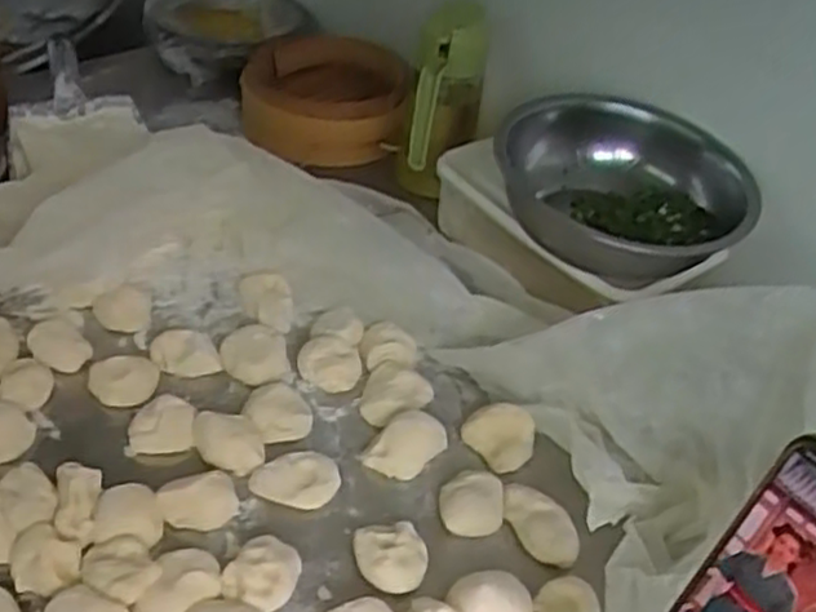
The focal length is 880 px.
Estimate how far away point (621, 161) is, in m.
0.651
